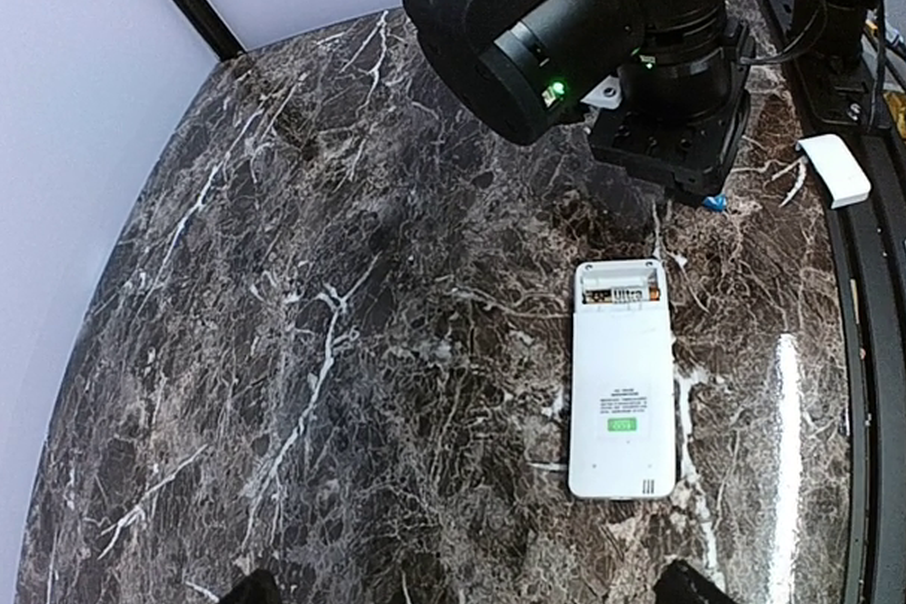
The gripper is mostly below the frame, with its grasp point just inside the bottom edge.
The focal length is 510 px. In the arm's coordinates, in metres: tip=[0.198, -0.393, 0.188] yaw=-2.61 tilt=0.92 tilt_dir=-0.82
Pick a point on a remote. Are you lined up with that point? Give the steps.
Remote: at (621, 400)
Going straight down, the gripper lands at: (566, 574)
Offset right in the image: about 0.038 m
Offset up in the image: about 0.086 m
Image right, in the arm's axes = (cos(yaw), sin(yaw)) = (cos(-2.61), sin(-2.61)) = (-0.862, -0.507)
Image up, in the arm's axes = (-sin(yaw), cos(yaw)) = (0.507, -0.862)
Move = offset right * image right + offset up * image up = 0.038 * (-0.862, -0.507) + 0.086 * (0.507, -0.862) = (0.011, -0.093) m
Target = tip + move = (0.198, -0.393) + (0.011, -0.093) = (0.209, -0.486) m
Distance to move = sqrt(0.011^2 + (-0.093)^2) = 0.094 m
Lined up (within 0.02 m)? 0.094 >= 0.02, so no
